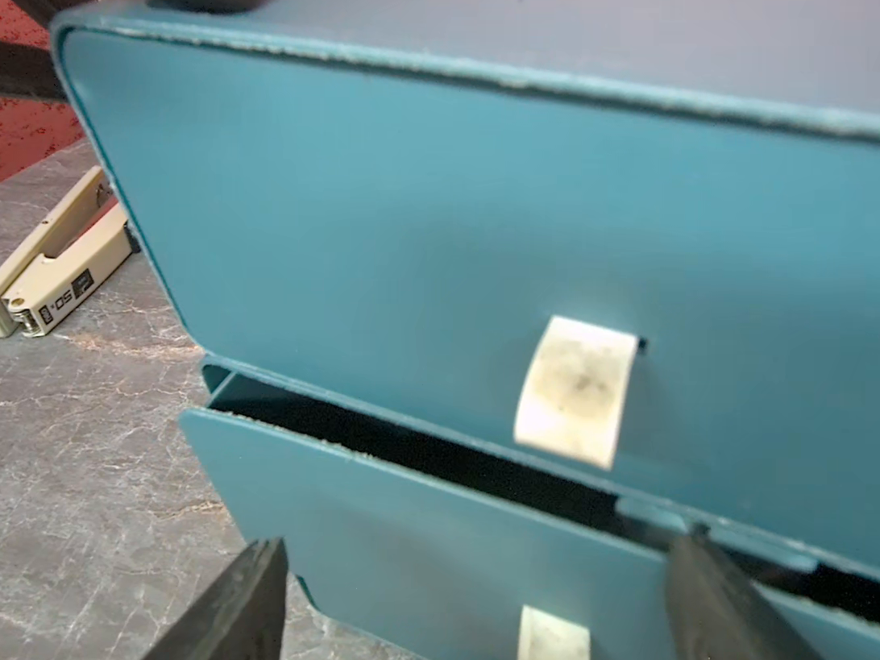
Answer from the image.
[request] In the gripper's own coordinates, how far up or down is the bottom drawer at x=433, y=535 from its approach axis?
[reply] 28 mm down
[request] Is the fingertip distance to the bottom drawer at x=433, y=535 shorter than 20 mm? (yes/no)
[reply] no
